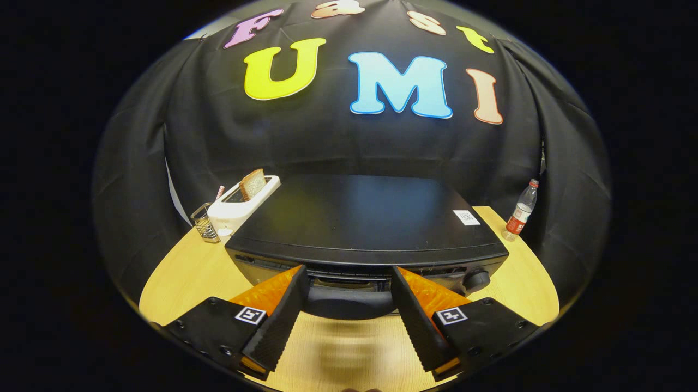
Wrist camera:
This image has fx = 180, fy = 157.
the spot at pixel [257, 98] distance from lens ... 43 centimeters
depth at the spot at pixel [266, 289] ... 9 centimeters
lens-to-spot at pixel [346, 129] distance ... 51 centimeters
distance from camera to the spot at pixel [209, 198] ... 60 centimeters
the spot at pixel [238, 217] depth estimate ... 26 centimeters
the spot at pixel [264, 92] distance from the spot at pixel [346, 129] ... 33 centimeters
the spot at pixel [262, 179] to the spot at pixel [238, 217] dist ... 15 centimeters
